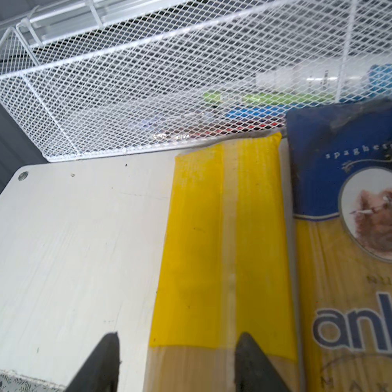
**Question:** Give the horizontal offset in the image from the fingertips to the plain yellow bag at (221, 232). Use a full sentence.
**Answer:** The left-right offset of the plain yellow bag at (221, 232) with respect to the end effector is 2.9 centimeters to the right.

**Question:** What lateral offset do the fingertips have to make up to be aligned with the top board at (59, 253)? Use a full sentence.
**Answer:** Compared with the fingertips, the top board at (59, 253) sits off to the side by 10.3 centimeters to the left.

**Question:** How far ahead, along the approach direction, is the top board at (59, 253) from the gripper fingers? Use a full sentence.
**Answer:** Along where the gripper points, the separation between its tips and the top board at (59, 253) is 12.8 centimeters.

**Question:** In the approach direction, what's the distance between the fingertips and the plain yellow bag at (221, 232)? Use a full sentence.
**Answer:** The fingertips would come level with the plain yellow bag at (221, 232) after a forward move of 7.5 centimeters.

